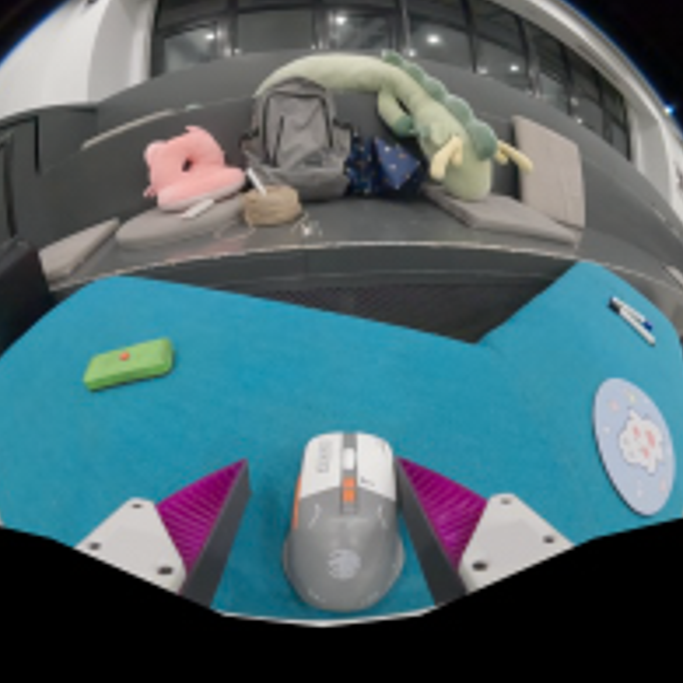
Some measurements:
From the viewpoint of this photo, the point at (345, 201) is 91 cm away.
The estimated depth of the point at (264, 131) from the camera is 72 cm.
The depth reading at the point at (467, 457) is 21 cm.
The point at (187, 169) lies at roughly 81 cm from the camera.
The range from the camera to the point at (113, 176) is 79 cm.
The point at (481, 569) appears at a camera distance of 6 cm.
